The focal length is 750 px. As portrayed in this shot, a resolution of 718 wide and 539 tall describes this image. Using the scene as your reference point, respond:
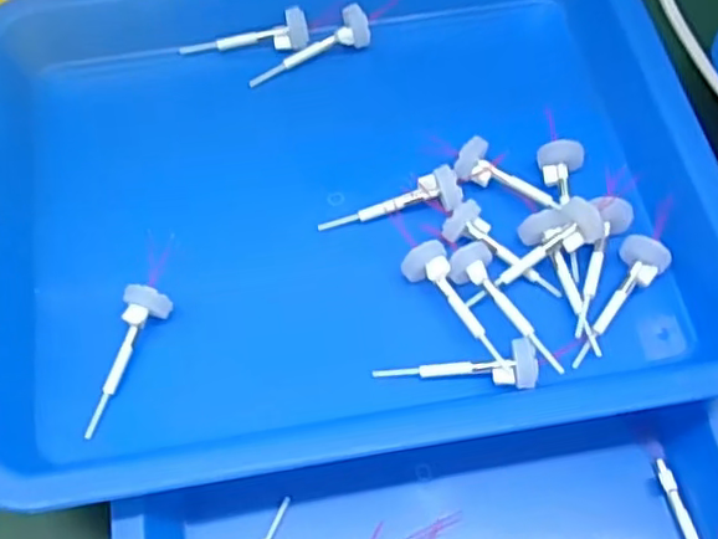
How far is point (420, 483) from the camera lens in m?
0.328

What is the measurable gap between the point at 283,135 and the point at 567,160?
138 millimetres

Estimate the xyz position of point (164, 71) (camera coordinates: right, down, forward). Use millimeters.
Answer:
(-101, -102, 391)

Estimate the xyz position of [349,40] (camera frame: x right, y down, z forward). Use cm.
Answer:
(-0.5, -11.7, 39.3)

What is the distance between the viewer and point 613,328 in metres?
0.325

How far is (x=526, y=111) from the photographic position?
1.238ft

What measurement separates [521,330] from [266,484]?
0.129 meters

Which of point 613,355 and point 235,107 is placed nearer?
point 613,355

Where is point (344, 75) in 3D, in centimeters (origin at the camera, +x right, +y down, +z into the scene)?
(-0.8, -10.0, 39.3)

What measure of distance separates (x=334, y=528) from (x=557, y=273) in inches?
5.84

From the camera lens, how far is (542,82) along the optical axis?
383mm

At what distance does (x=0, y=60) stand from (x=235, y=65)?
0.114 m

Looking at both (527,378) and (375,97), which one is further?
(375,97)

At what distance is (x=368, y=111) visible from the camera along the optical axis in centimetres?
38.5

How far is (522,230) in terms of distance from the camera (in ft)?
1.122

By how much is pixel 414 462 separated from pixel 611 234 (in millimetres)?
137

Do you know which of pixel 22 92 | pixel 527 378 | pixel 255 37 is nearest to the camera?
pixel 527 378

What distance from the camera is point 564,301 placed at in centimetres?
33.0

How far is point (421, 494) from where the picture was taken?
12.83 inches

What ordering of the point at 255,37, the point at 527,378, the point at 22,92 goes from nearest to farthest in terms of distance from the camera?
the point at 527,378
the point at 22,92
the point at 255,37

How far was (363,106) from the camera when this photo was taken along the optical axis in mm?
386

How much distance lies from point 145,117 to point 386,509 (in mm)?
225

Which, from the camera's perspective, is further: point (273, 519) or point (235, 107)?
point (235, 107)
